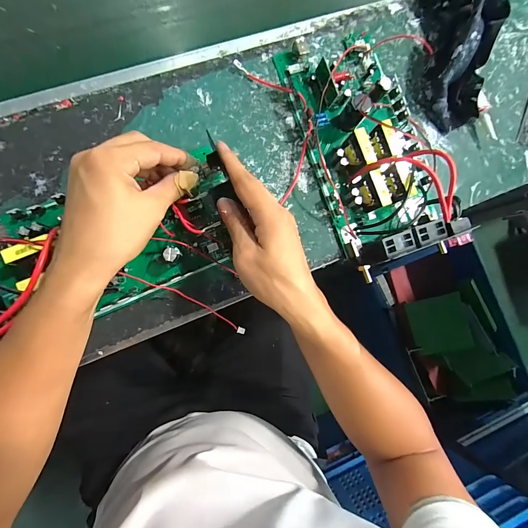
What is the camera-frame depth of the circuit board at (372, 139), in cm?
34.3
